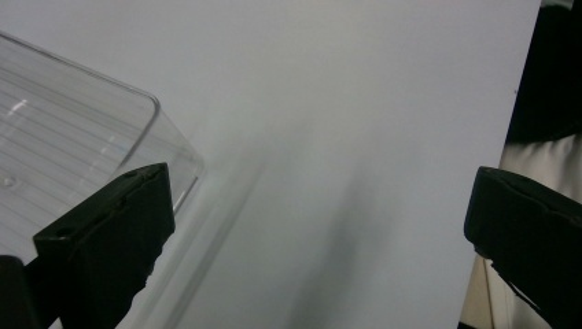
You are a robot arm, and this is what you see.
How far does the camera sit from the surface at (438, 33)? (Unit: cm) 25.4 centimetres
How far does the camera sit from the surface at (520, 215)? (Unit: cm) 7.1 centimetres
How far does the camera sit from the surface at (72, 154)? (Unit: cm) 22.6 centimetres
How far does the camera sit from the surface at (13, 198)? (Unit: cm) 21.5 centimetres
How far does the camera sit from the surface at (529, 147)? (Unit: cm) 23.7 centimetres
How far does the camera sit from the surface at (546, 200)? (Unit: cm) 6.7 centimetres
